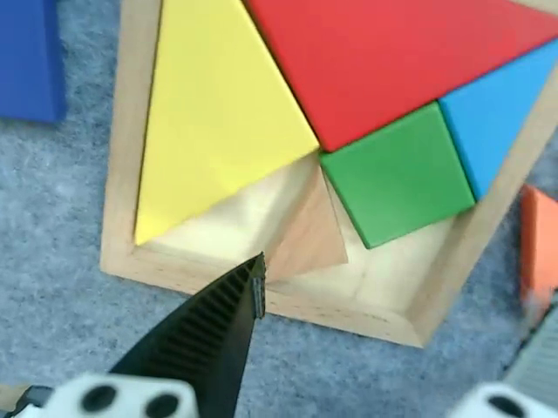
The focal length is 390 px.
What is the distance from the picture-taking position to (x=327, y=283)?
140mm

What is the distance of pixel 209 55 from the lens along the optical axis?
105mm

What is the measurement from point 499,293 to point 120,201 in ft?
0.442

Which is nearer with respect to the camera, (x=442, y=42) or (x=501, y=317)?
(x=442, y=42)

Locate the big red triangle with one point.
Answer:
(384, 52)

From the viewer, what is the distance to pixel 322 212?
0.408ft

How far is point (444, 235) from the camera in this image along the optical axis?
0.128m

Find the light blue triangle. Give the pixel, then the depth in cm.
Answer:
(496,105), 10.9 cm

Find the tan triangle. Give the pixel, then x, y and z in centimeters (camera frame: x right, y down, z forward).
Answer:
(305, 237), at (0.9, 0.9, 12.9)

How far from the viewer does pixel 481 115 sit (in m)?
0.110

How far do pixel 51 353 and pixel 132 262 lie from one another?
6.4 centimetres

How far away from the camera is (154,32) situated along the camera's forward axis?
10.5cm

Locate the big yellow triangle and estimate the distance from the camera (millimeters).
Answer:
(217,112), 111 millimeters

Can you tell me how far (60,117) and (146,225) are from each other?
40 mm

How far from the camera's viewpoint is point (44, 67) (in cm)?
10.7

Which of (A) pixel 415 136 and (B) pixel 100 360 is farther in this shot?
(B) pixel 100 360

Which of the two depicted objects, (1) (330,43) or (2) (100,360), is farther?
(2) (100,360)

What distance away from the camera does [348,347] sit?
0.505 feet

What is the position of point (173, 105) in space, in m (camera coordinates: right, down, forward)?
(-0.030, -0.029, 0.111)

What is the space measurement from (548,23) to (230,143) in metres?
0.089

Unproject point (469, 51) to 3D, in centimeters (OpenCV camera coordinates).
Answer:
(5.0, -4.1, 10.3)

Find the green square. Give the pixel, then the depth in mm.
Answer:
(401, 175), 117 mm
